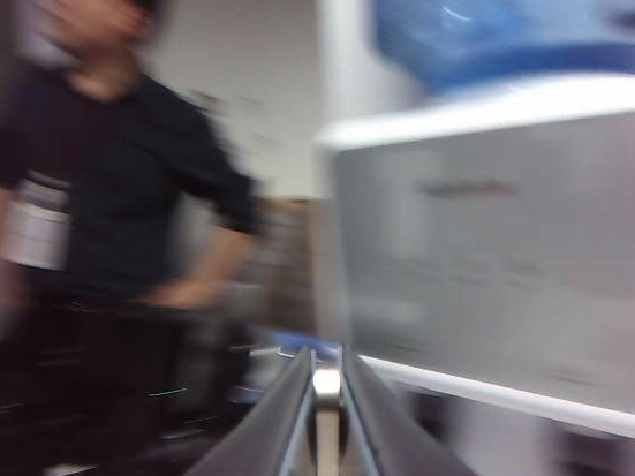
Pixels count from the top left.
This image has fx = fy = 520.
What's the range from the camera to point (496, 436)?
350 mm.
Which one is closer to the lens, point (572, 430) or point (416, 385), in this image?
Point (572, 430).
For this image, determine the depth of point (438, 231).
326 mm.
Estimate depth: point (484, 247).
309 mm.
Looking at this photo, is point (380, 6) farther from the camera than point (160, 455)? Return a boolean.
True
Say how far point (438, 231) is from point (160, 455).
211 mm.
